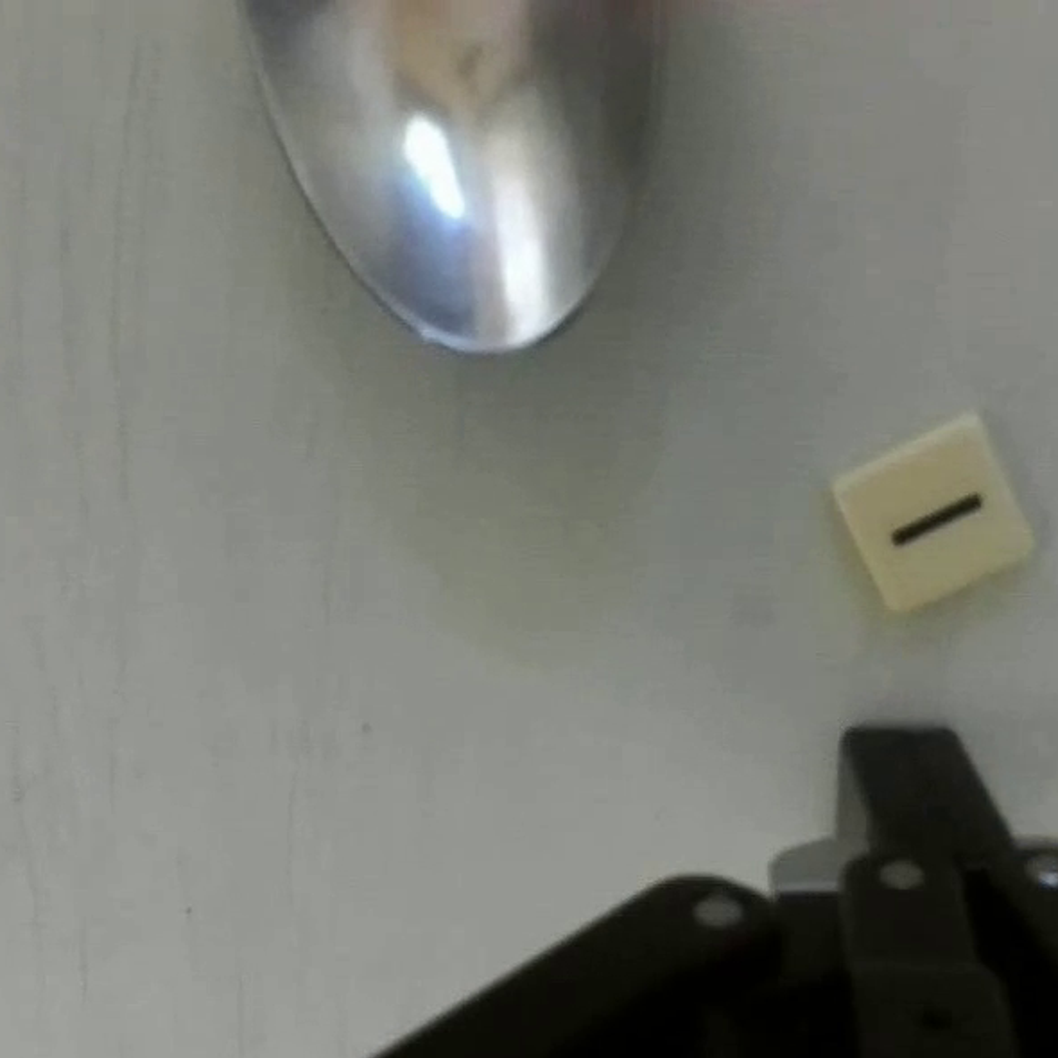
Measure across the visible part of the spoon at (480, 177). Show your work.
Physical size ≈ 3.3 cm
Endpoints: (294, 177), (642, 177)
Apparent size = 642 − 294 = 348 px
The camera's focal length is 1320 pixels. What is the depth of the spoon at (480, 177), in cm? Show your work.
Depth = focal length × physical size / apparent size = 1320 × 3.3 / 348 = 12.5 cm
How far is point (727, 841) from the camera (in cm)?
17.4
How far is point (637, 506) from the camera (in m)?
0.156
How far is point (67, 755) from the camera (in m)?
0.171
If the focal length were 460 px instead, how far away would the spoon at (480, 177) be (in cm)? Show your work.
Depth = focal length × physical size / apparent size = 460 × 3.3 / 348 = 4.4 cm
